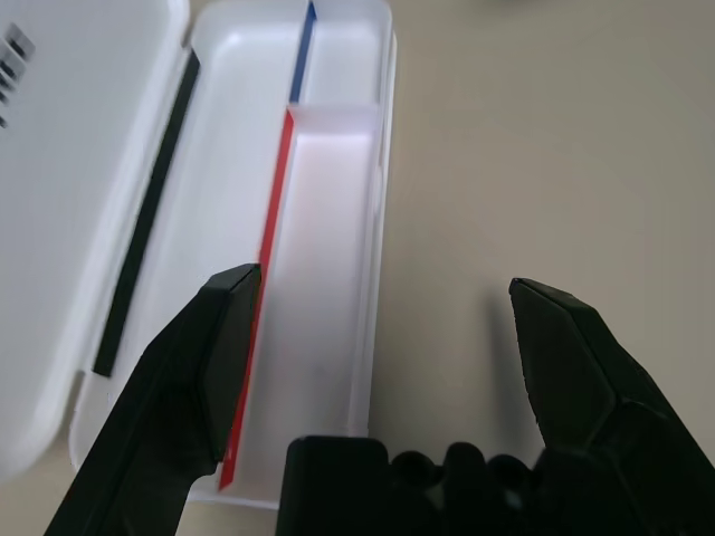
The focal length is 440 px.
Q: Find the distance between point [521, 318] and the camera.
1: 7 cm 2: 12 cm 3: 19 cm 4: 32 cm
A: 2
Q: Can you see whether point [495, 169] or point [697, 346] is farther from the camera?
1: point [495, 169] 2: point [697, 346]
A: 1
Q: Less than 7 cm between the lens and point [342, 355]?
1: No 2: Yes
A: 1
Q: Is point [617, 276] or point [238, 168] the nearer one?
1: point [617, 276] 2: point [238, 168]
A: 1
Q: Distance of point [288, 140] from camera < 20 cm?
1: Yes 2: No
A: 1
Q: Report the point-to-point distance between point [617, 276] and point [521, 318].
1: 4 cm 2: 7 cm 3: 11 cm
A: 1
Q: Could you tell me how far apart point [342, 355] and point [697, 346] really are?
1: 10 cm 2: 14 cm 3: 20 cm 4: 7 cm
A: 1
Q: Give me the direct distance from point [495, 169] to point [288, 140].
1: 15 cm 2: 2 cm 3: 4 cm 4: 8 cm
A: 4
